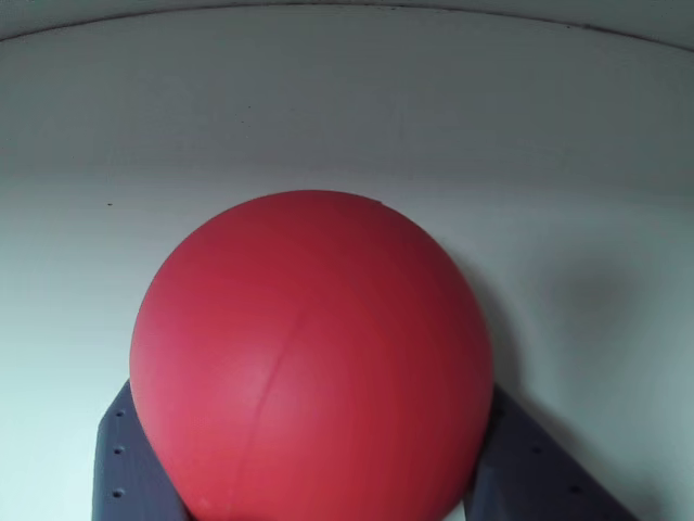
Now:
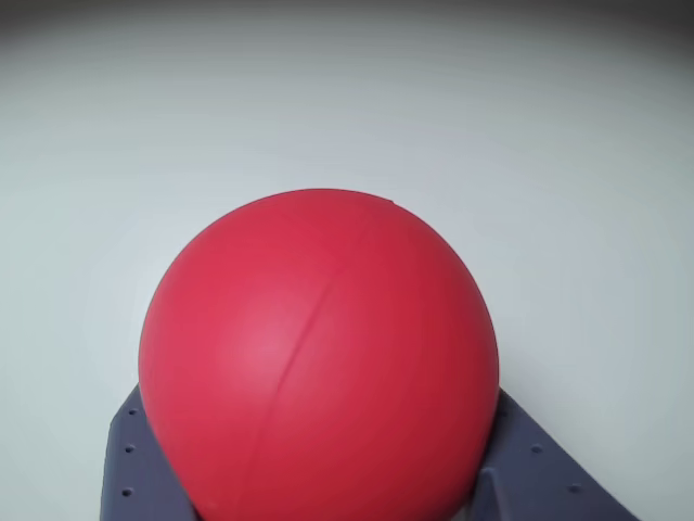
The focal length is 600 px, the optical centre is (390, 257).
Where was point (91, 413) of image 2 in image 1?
out of view
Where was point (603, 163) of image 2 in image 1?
out of view
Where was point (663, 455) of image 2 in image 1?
out of view
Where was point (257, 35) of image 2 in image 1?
[169, 164]
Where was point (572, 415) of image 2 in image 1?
out of view
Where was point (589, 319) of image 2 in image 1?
out of view
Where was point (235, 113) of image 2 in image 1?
[128, 333]
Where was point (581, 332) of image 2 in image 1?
out of view
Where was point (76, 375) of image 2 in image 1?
out of view
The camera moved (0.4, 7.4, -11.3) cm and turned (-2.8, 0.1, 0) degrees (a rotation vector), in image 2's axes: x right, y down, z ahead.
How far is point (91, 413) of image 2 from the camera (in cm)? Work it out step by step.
Match in image 1: out of view, so can't triangulate
Depth: about 19.3 cm
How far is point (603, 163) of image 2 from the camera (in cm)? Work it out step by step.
Match in image 1: out of view, so can't triangulate
Depth: about 23.6 cm
